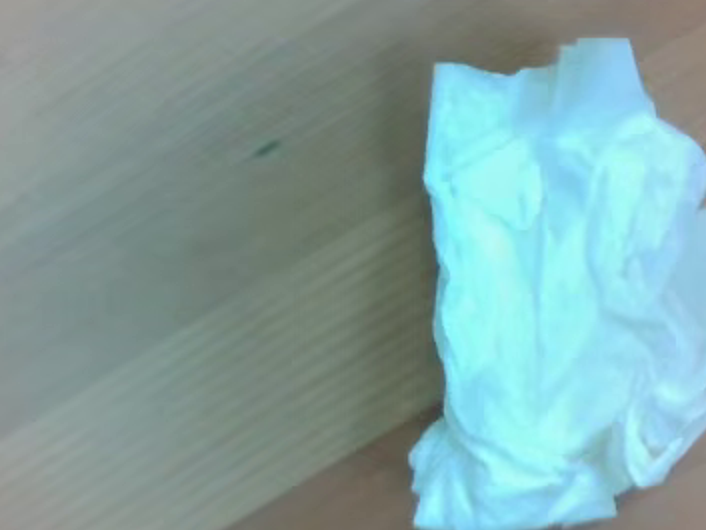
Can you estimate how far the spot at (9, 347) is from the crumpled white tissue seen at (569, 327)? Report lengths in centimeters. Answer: 11.2
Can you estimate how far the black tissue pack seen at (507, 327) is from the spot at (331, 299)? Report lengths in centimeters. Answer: not visible
